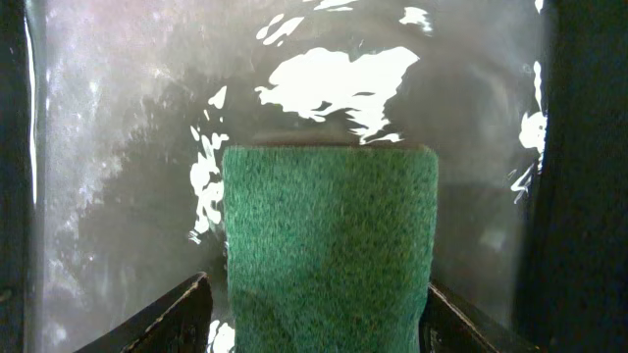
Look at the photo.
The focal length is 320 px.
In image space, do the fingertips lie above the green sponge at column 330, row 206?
no
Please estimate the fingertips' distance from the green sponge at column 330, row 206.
3.0 cm
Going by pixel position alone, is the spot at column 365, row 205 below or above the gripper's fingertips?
above
